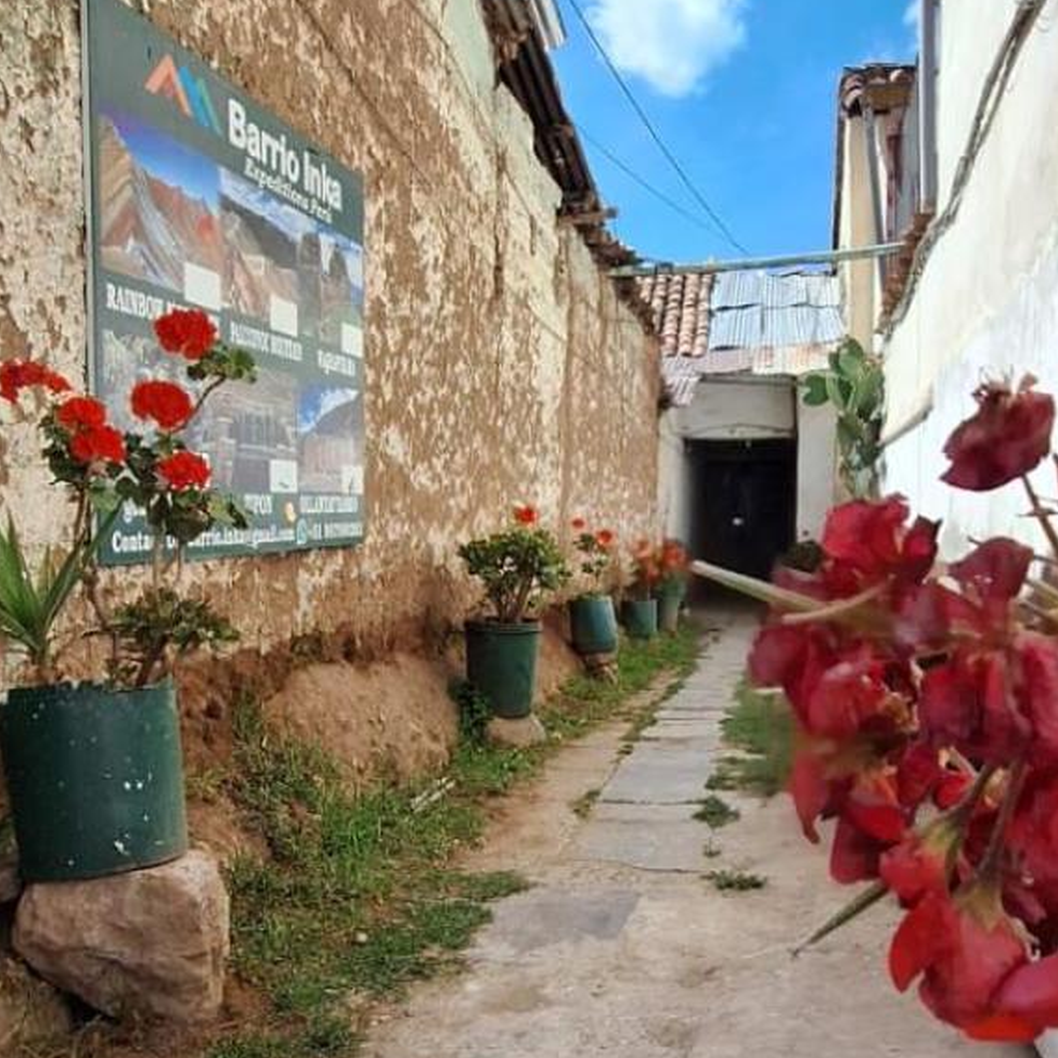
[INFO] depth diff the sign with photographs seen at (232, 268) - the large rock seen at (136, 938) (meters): 0.8
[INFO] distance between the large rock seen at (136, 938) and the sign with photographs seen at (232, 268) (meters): 1.5
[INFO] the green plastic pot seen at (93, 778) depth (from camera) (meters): 2.2
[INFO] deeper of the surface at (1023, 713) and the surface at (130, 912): surface at (130, 912)
